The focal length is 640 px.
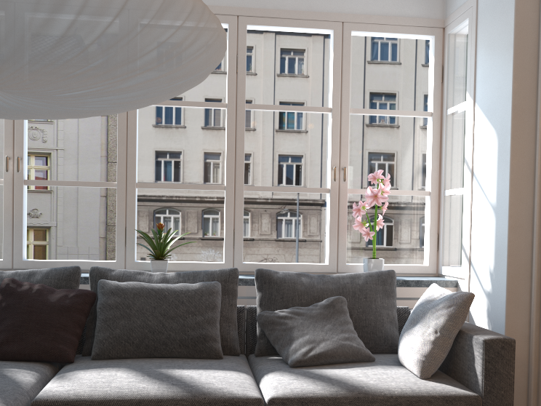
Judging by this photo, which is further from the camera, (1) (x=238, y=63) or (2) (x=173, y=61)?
(1) (x=238, y=63)

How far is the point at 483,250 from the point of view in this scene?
3.68 m

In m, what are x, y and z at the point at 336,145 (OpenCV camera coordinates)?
(0.43, -0.37, 4.27)

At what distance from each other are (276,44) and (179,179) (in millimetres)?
14946

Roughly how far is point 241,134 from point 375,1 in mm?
1256

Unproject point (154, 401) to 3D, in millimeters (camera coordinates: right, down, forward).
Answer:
(-477, 814, 2594)

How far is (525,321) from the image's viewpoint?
339 cm

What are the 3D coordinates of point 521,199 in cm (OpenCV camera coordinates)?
(133, -2, 341)

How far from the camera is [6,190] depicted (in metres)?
4.01

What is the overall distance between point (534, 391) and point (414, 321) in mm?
815

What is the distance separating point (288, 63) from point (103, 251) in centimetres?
2366

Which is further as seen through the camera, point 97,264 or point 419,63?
point 419,63

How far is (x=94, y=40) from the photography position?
4.63ft

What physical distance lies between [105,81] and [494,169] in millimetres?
2571

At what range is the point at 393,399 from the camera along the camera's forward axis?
2708 mm

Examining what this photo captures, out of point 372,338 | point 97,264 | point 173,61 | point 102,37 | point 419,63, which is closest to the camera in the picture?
point 102,37

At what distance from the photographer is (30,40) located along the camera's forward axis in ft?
4.44

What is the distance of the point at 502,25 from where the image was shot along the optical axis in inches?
141

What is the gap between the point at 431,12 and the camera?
439 centimetres

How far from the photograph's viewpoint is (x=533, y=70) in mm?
3446

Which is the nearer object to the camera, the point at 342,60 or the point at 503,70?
the point at 503,70

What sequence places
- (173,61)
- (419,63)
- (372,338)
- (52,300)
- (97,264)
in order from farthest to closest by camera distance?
(419,63), (97,264), (372,338), (52,300), (173,61)

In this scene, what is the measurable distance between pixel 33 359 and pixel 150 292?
2.15 feet
